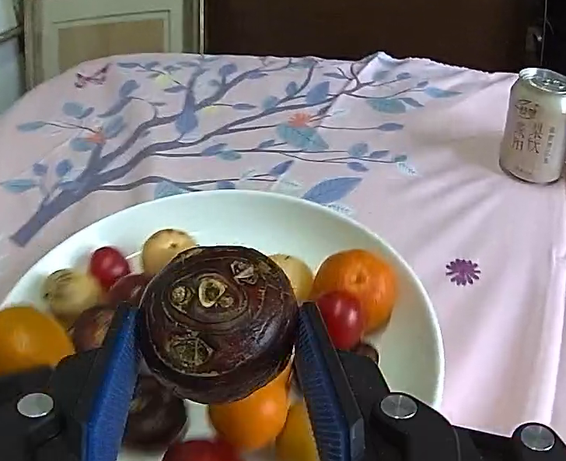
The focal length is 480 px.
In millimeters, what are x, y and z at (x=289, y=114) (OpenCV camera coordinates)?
(8, -125, 509)

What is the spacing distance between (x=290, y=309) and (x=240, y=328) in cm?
1.5

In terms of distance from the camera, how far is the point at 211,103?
0.544m

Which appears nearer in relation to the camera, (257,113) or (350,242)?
(350,242)

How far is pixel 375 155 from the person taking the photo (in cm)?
43.8

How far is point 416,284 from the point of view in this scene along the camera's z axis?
26.4cm

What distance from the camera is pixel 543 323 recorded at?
0.273 m

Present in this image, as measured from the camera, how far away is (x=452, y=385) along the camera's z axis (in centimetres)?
25.0

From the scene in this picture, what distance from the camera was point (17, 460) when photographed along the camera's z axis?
0.196 feet

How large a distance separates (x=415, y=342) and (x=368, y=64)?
443 mm

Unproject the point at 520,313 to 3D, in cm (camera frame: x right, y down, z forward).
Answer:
(15.6, 5.6, 28.4)

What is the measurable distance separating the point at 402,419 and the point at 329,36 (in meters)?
1.180

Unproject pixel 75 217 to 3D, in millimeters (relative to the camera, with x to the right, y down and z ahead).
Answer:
(-179, -9, 386)

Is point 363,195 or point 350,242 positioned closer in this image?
point 350,242

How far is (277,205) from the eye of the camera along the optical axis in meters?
0.330

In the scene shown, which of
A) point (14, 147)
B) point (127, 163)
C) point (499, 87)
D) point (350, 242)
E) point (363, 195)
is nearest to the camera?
point (350, 242)

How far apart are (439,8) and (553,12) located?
0.283 metres

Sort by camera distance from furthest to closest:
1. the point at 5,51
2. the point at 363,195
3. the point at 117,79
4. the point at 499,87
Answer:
1. the point at 5,51
2. the point at 117,79
3. the point at 499,87
4. the point at 363,195

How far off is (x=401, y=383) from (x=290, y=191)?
211 mm

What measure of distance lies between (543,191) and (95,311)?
371 mm

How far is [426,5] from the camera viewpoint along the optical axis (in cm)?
102.2

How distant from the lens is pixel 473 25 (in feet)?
3.312

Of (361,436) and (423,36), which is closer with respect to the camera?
(361,436)
